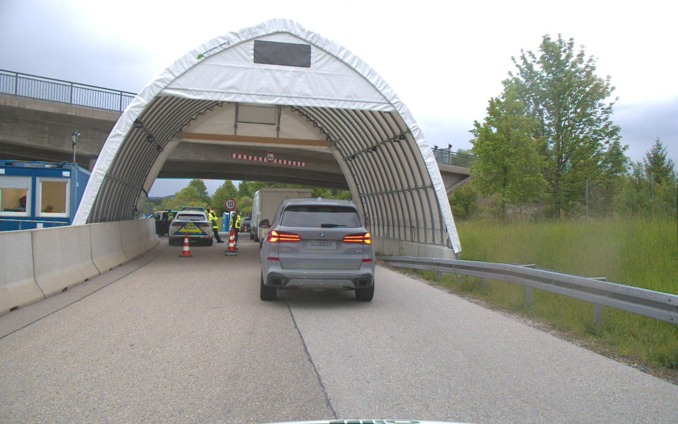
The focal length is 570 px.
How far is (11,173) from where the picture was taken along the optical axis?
17.8m

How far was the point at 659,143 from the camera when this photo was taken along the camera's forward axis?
190ft

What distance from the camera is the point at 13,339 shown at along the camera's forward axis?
6.73 m

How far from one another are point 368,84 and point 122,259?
333 inches

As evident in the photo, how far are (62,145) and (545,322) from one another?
29333 mm

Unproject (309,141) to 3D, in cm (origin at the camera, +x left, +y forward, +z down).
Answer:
(161, 2619, -294)

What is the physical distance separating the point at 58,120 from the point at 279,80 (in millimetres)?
19440

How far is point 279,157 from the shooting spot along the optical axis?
1555 inches

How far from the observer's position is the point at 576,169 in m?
32.9

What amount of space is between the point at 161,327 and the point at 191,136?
18595 mm

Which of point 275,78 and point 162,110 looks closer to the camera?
point 275,78

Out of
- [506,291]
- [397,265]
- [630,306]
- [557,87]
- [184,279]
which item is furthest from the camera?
[557,87]

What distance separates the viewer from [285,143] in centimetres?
2594

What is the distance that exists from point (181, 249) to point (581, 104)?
22.6 meters

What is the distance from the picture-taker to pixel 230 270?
584 inches

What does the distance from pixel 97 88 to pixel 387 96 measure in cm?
1996

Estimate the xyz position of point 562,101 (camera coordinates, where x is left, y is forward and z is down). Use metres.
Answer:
(-11.58, 30.33, -5.40)

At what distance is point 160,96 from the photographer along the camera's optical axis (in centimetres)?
1532

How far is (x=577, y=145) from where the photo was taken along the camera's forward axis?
103ft

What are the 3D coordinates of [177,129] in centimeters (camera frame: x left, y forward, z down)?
(710, 2421, -318)

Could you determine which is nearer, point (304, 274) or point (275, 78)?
point (304, 274)

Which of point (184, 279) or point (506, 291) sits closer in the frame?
point (506, 291)

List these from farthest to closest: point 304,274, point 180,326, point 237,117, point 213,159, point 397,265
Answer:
point 213,159
point 237,117
point 397,265
point 304,274
point 180,326
